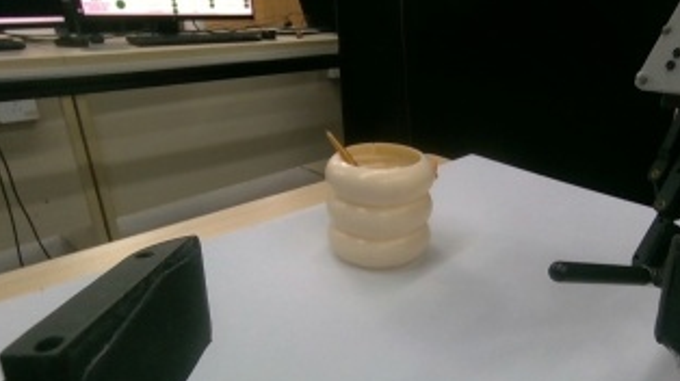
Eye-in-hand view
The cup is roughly 96 mm across.
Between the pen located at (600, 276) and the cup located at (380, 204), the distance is 203 mm.
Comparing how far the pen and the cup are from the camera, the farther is the cup.
